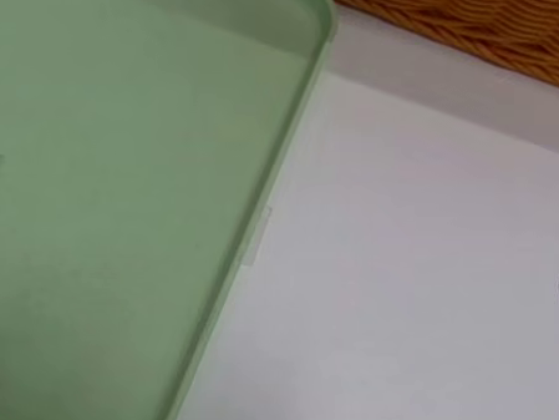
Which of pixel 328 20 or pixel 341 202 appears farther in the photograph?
pixel 328 20

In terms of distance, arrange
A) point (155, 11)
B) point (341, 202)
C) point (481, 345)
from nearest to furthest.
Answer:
1. point (481, 345)
2. point (341, 202)
3. point (155, 11)

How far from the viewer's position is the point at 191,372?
0.930 ft

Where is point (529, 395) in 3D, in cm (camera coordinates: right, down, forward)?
(9.3, 7.0, 31.1)

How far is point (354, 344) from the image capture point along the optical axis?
0.309 m

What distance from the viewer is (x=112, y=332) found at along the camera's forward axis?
0.291 metres

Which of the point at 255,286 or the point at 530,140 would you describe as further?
the point at 530,140

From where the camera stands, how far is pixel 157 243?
12.43 inches

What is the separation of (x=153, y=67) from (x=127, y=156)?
5.1cm

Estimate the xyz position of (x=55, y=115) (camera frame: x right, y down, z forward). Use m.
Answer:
(-0.096, -0.040, 0.342)

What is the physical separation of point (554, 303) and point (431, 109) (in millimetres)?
105

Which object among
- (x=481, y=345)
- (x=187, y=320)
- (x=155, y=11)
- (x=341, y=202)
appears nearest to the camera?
(x=187, y=320)

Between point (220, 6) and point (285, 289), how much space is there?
152mm

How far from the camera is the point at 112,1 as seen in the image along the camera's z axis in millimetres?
385

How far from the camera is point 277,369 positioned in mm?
297

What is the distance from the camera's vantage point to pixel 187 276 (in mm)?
310

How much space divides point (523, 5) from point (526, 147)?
0.061m

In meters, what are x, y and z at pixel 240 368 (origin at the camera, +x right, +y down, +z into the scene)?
(-0.015, 0.058, 0.295)

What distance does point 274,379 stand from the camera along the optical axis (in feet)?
0.966

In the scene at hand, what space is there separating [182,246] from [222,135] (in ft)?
0.193

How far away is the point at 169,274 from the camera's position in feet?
1.013

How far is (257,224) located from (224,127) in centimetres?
5.3

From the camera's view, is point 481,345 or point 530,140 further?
point 530,140
